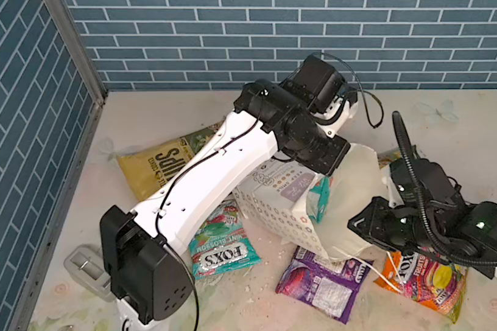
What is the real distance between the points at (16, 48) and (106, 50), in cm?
26.7
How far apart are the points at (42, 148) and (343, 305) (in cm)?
73.4
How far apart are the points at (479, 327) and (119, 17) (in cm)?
104.3
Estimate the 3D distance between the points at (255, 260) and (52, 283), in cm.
40.9
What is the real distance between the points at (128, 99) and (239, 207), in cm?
50.3
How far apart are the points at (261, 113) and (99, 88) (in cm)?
86.6
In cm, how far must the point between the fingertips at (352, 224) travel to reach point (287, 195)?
12.7
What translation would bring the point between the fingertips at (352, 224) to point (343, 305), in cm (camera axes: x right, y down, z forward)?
-1.0, 16.5, 6.6
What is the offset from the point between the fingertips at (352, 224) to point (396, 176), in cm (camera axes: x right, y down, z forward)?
3.9, -10.0, -16.2
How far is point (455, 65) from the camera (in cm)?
120.5
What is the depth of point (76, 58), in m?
1.153
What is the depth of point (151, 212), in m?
0.486
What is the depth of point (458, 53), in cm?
117.8
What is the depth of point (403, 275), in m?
0.878
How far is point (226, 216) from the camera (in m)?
0.952
